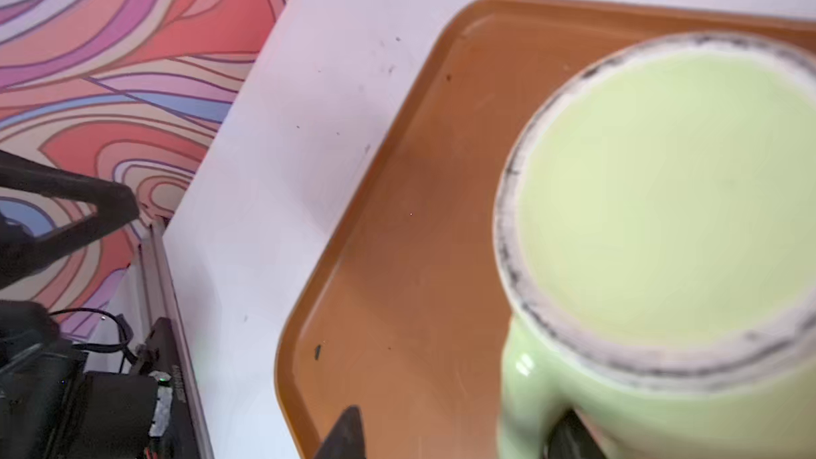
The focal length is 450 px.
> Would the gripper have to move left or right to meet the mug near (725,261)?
The mug near (725,261) is positioned to the gripper's right.
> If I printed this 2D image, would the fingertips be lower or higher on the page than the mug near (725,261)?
In the 2D image, the fingertips appear lower than the mug near (725,261).
